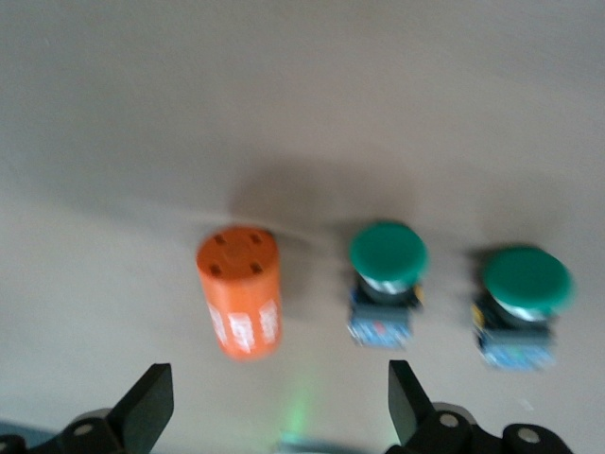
Straight-line range from the fingertips to the green button @ [524, 278]: 126 mm.
The hand-frame displacement from the fingertips to the orange cylinder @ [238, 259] is 26 mm left, 44 mm up and 38 mm forward.
